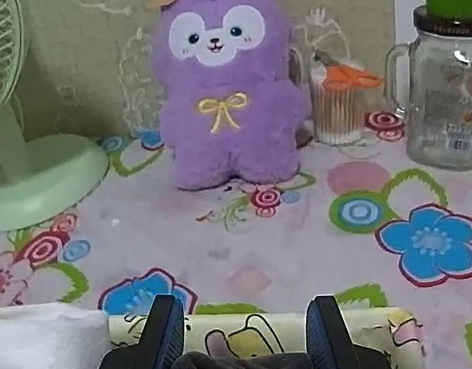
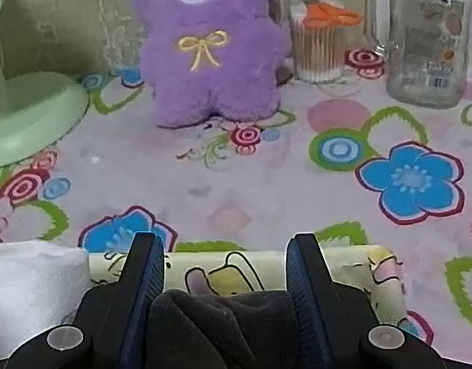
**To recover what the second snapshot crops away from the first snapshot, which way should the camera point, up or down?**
up

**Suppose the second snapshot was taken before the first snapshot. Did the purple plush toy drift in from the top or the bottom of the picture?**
the top

